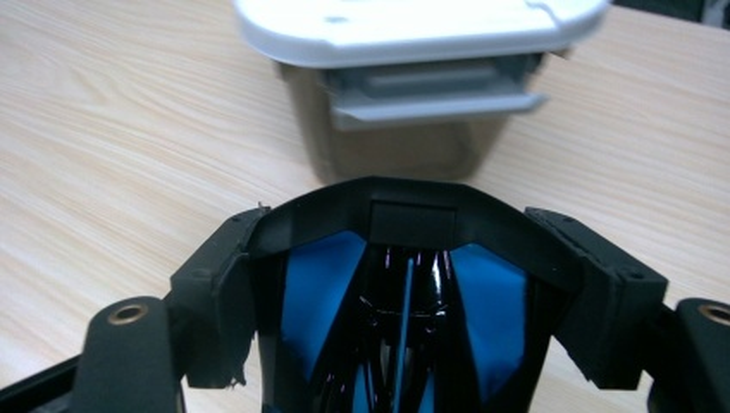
please estimate depth for the point at column 235, row 114
[A] 311mm
[B] 187mm
[C] 113mm
[D] 516mm
A
please estimate depth for the point at column 123, row 210
[A] 475mm
[B] 258mm
B
please estimate depth for the point at column 116, row 147
[A] 423mm
[B] 292mm
[C] 201mm
[D] 139mm
B
please estimate depth for the point at column 114, row 30
[A] 272mm
[B] 383mm
B
please estimate depth for the point at column 512, row 300
[A] 38mm
[B] 70mm
[C] 130mm
[D] 21mm
B
please estimate depth for the point at column 226, row 322
[A] 37mm
[B] 64mm
[C] 21mm
[D] 113mm
B
depth of the point at column 431, row 388
[A] 73mm
[B] 126mm
A
